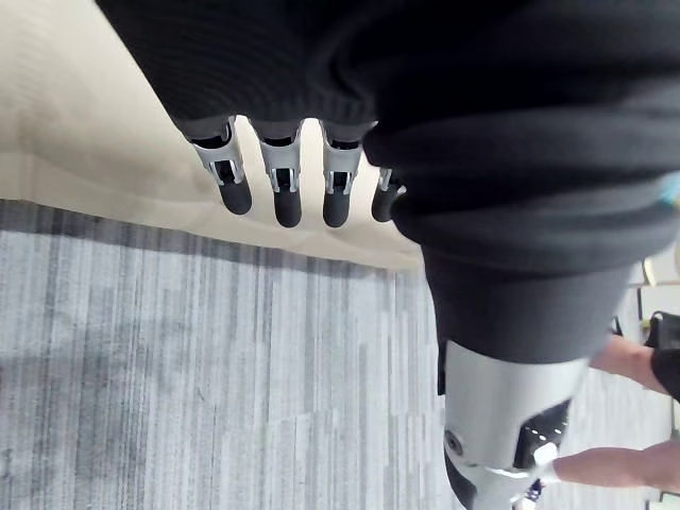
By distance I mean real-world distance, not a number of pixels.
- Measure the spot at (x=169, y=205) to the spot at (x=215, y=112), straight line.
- about 33.5 cm
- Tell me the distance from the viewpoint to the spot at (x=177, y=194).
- about 34.7 cm
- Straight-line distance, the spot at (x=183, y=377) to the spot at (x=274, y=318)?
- about 21.4 cm
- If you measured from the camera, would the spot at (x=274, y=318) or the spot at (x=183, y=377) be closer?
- the spot at (x=183, y=377)
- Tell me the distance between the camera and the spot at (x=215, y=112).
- about 8.4 cm
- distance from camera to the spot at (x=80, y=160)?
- about 27.6 cm
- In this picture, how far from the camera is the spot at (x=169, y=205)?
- about 37.0 cm
